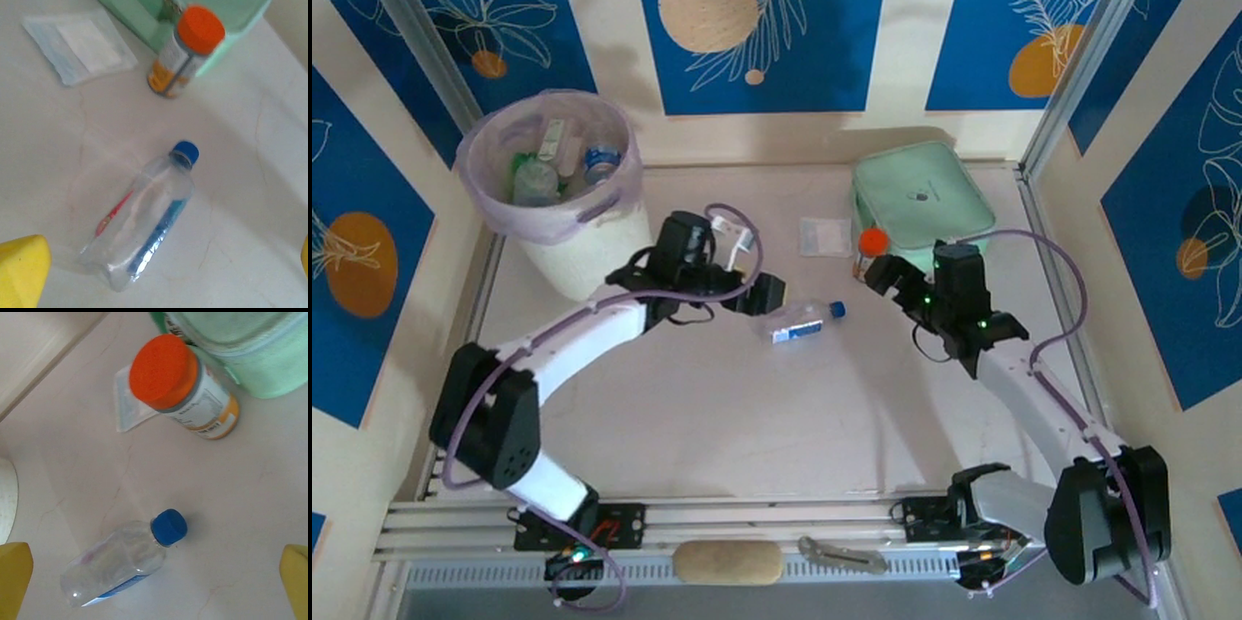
Relative to where the gripper currently aims, the white packet at pixel (x=81, y=48) lies 0.114m left and 0.055m up.
The gap between the jaw tips and the orange-capped jar at pixel (x=186, y=51) is about 0.231m.
The fingertips would draw level with the bottle at pixel (x=145, y=221) after a forward move of 0.112m.
Along the gripper's pointing direction, the white packet at pixel (x=81, y=48) lies ahead of the fingertips by 0.267m.
